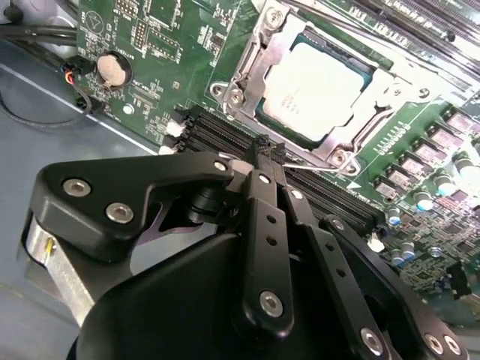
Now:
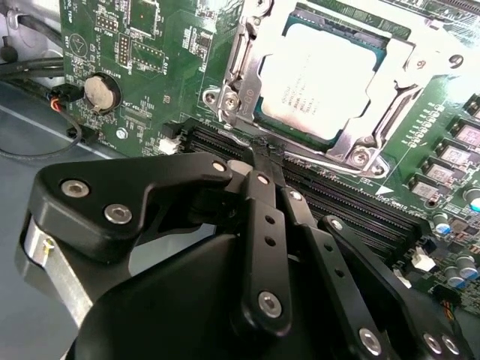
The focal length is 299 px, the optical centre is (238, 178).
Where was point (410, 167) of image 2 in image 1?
[377, 170]
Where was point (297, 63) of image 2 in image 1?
[298, 75]
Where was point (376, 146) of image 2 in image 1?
[352, 151]
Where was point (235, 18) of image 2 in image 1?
[249, 26]
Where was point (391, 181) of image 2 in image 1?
[360, 178]
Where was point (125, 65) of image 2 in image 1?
[140, 49]
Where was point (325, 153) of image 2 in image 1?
[310, 151]
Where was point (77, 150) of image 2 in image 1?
[84, 120]
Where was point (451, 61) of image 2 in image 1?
[420, 91]
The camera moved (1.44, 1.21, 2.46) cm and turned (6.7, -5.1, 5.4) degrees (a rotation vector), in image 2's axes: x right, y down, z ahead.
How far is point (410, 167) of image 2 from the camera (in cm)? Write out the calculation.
In image 1: (377, 170)
Lens distortion: small
With the camera's turn undone = (377, 170) rotated by (-6.7, 5.1, -5.4) degrees = (411, 190)
Disparity in y = 190 - 167 = 23 px
Pixels from centre = 190 - 178 = 12 px
Depth = (focal length * move down - pixels from centre * move ahead) / disparity = (299 * 1.21 - 12 * 2.46) / 23 = (361.79 - 29.52) / 23 = 332.27 / 23 = 14.4 cm
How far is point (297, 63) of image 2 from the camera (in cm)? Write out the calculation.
In image 1: (298, 75)
Lens distortion: small
With the camera's turn undone = (298, 75) rotated by (-6.7, 5.1, -5.4) degrees = (315, 105)
Disparity in y = 105 - 63 = 42 px
Pixels from centre = 105 - 178 = -73 px
Depth = (focal length * move down - pixels from centre * move ahead) / disparity = (299 * 1.21 - (-73) * 2.46) / 42 = (361.79 - (-179.58)) / 42 = 541.37 / 42 = 12.9 cm
